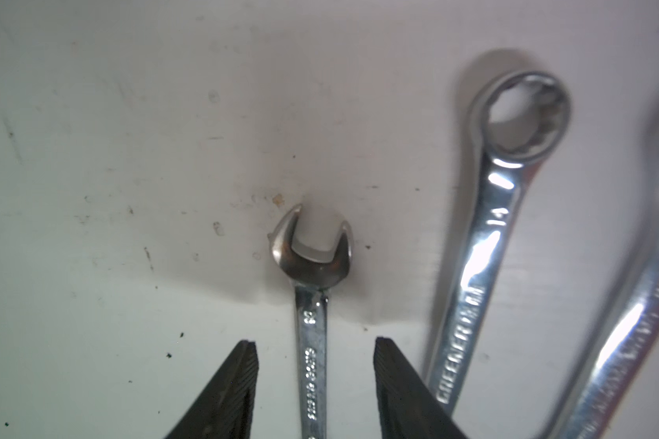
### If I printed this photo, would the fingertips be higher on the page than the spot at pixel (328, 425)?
Yes

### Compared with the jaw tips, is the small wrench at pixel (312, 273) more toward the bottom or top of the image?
Top

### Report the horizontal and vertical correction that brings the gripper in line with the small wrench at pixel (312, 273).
Left: 0.2 centimetres, then up: 2.4 centimetres

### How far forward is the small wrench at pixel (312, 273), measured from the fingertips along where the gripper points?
Around 1.1 centimetres

